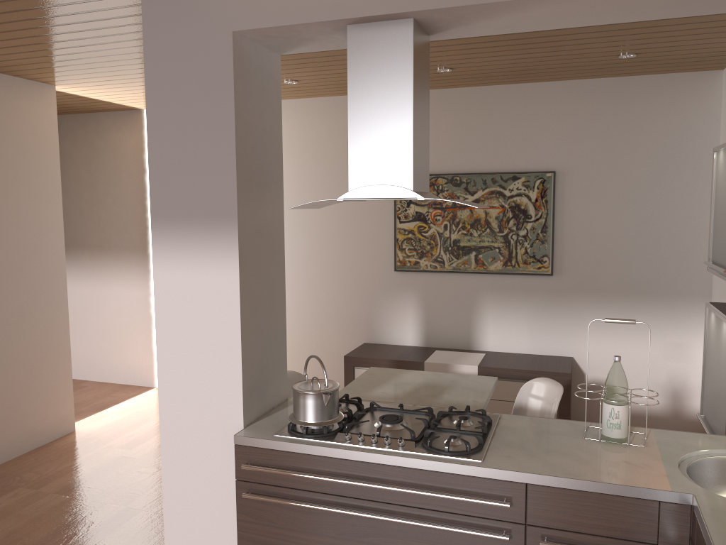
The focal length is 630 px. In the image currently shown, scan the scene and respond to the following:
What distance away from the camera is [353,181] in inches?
91.4

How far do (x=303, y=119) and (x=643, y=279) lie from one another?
3.04 meters

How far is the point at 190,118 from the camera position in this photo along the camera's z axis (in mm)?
2434

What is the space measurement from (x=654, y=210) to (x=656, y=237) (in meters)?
0.20

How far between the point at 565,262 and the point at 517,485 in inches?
120

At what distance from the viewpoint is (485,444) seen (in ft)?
7.53

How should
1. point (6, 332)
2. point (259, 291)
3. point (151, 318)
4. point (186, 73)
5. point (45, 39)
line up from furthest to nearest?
point (151, 318) → point (6, 332) → point (45, 39) → point (259, 291) → point (186, 73)

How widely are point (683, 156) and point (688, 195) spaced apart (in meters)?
0.28

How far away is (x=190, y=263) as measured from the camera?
2501mm

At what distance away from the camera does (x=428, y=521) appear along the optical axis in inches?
86.6

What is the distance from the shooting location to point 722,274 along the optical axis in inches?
109

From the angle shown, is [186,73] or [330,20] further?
[186,73]

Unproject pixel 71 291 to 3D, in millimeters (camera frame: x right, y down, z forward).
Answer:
(-2990, 193, 6460)

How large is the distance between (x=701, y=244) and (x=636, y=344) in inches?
33.9

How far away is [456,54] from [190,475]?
9.30 ft

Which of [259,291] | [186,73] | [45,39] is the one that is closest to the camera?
[186,73]

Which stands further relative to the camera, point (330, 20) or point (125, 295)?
point (125, 295)

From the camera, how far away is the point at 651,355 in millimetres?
4710

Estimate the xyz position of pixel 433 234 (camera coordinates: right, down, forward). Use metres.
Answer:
(0.58, -0.31, 5.15)

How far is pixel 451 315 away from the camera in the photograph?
17.0 feet

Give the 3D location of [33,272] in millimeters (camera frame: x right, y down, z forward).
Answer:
(-2422, 3, 4623)

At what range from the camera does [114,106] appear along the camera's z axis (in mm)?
5790
